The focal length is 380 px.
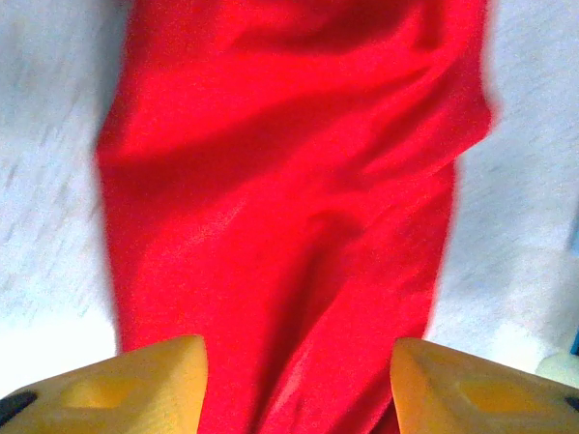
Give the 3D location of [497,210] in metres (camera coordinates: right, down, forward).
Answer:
(0.181, -0.006, 0.325)

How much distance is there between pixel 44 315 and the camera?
145 mm

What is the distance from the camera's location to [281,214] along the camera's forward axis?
7.44 inches

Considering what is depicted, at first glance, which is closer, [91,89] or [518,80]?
[91,89]

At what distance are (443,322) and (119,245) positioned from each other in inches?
11.03

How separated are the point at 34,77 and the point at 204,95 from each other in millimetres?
56

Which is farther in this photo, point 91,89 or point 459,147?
point 459,147

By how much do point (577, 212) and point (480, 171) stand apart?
237 mm

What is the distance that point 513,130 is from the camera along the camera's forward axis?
0.303 metres

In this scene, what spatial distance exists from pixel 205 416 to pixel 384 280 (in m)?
0.136

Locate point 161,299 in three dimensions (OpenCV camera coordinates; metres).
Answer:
(-0.056, 0.036, 0.166)

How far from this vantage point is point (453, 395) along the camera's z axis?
0.062m

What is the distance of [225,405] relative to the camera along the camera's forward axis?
20.5 cm

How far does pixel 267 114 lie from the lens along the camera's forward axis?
0.169 meters

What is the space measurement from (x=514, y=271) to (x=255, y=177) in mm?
332

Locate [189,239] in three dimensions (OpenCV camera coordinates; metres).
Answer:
(-0.043, 0.010, 0.162)

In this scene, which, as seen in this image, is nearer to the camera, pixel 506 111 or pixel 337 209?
pixel 337 209

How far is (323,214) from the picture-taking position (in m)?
0.204

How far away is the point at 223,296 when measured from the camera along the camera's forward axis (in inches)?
7.27

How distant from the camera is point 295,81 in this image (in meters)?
0.171

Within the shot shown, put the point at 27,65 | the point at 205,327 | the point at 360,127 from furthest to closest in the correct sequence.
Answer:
the point at 360,127 → the point at 205,327 → the point at 27,65

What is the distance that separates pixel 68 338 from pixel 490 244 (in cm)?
32.8

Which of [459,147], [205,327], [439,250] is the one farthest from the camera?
[439,250]
